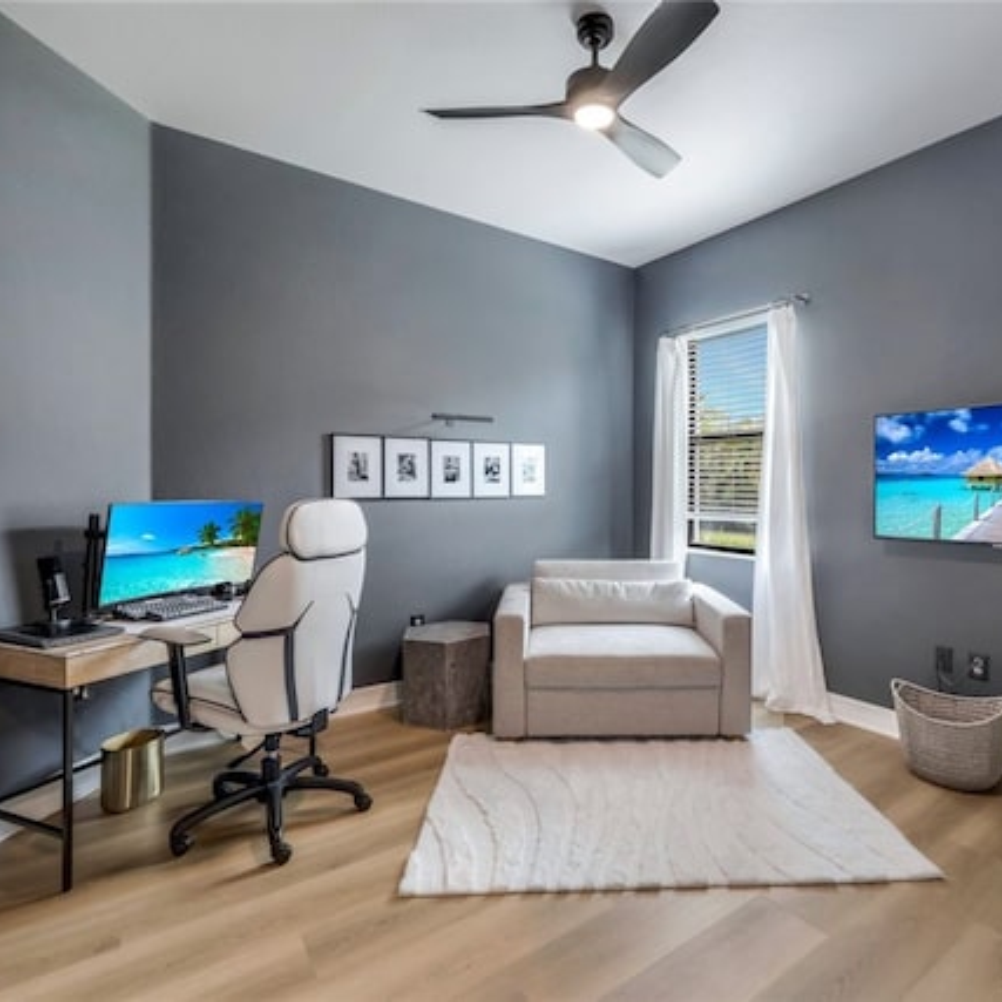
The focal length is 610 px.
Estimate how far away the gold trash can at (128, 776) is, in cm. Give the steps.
Opposite edges: (131, 729), (131, 810)
Real size ≈ 31.1 cm
Size in pixels = 810 - 729 = 81 px
Distance from the camera = focal length · real size / size in pixels = 610 · 31.1 / 81 = 234.2 cm
